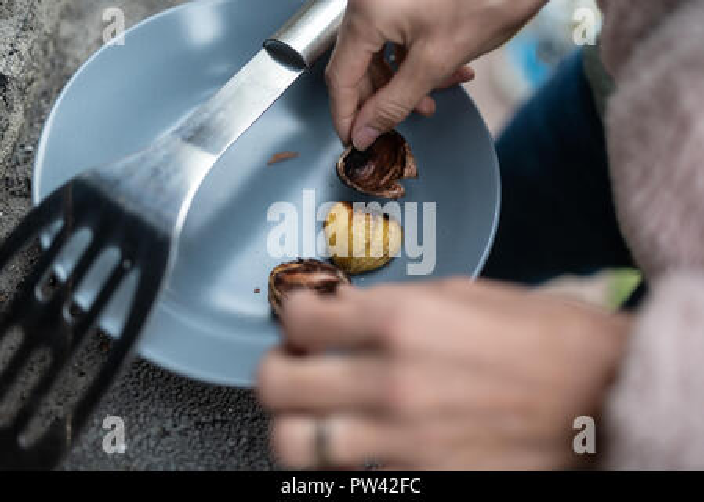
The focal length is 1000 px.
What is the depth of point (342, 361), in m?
0.364
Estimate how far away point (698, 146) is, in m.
0.386
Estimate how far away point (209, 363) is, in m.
0.483
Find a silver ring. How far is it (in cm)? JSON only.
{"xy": [322, 446], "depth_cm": 36.1}
